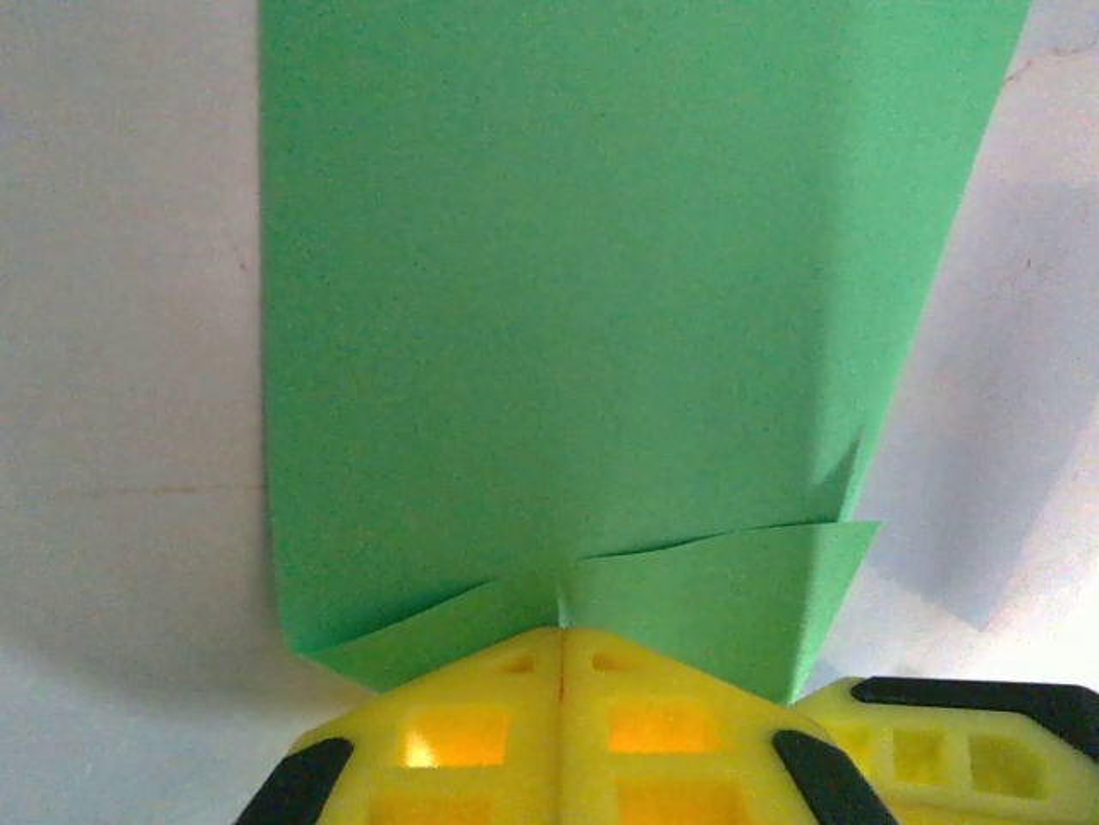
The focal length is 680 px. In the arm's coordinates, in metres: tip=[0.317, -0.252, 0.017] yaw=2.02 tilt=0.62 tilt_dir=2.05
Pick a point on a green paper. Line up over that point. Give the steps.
Green paper: at (601, 256)
Going straight down, the gripper lands at: (559, 660)
Error right in the image ≈ 0.005 m
Error up in the image ≈ 0.056 m
Image right, in the arm's axes = (cos(yaw), sin(yaw)) = (cos(2.02), sin(2.02)) = (-0.434, 0.901)
Image up, in the arm's axes = (-sin(yaw), cos(yaw)) = (-0.901, -0.434)
Move = error right * image right + error up * image up = 0.005 * (-0.434, 0.901) + 0.056 * (-0.901, -0.434) = (-0.053, -0.020) m
Goal = tip + move = (0.317, -0.252) + (-0.053, -0.020) = (0.264, -0.272) m
Distance to move = sqrt((-0.053)^2 + (-0.020)^2) = 0.057 m
Lined up before the move (within 0.02 m)? 0.057 >= 0.02, so no
